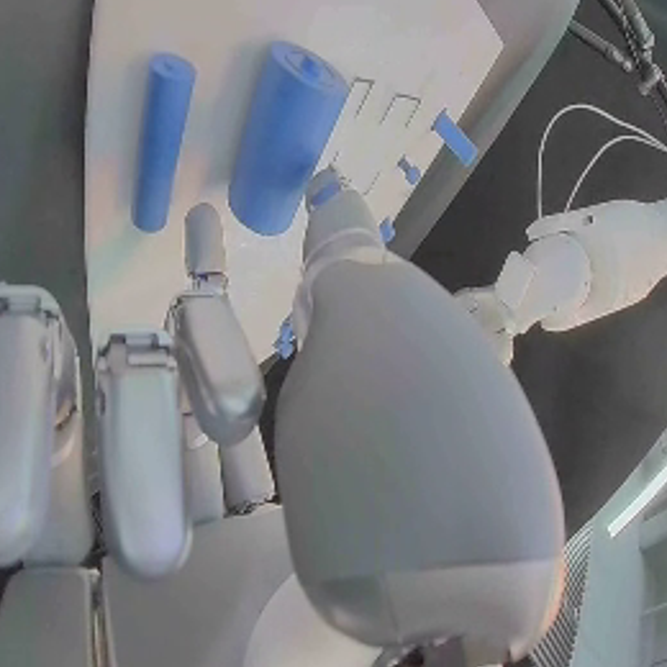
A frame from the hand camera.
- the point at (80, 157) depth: 0.08 meters
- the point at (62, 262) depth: 0.10 meters
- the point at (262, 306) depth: 0.30 meters
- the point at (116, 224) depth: 0.11 meters
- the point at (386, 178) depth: 0.29 meters
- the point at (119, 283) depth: 0.13 meters
